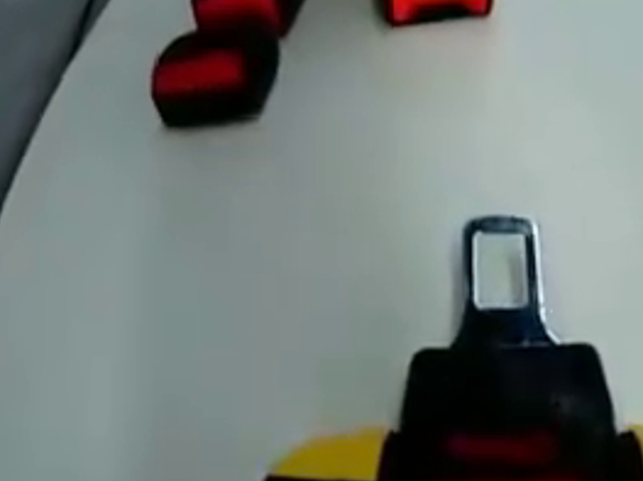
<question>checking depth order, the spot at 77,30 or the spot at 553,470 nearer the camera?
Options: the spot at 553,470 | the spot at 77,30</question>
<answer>the spot at 553,470</answer>
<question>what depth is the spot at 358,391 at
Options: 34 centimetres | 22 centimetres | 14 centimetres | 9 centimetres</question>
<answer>14 centimetres</answer>
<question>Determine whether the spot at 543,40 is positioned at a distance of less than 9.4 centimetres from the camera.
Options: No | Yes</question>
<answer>No</answer>
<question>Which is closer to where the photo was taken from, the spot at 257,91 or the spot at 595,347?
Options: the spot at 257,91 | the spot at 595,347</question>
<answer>the spot at 595,347</answer>
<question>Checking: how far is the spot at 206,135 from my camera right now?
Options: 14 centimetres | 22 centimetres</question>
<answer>22 centimetres</answer>
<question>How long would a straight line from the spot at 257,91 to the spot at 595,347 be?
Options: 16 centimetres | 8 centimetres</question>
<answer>16 centimetres</answer>
